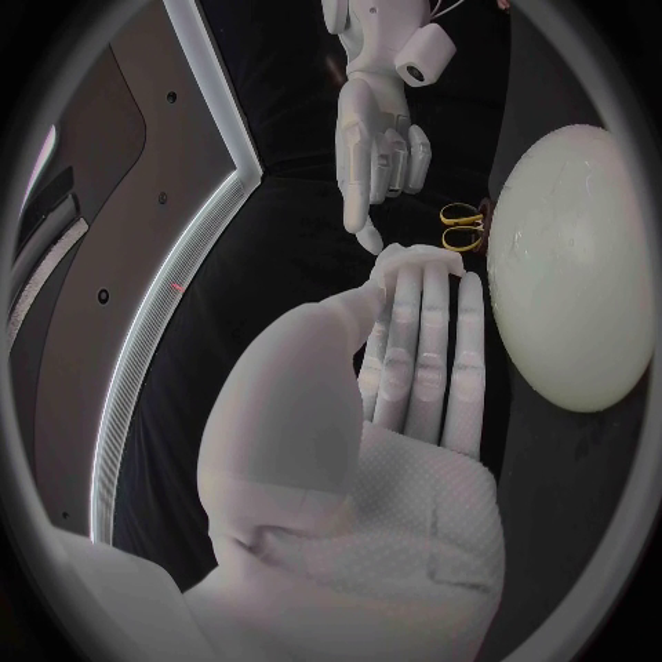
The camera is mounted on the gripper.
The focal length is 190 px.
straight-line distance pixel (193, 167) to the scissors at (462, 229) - 1.461 m
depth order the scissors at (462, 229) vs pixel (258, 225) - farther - pixel (258, 225)
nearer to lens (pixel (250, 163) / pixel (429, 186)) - pixel (429, 186)
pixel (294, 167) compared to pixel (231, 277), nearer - pixel (231, 277)
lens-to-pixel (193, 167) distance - 0.839 m
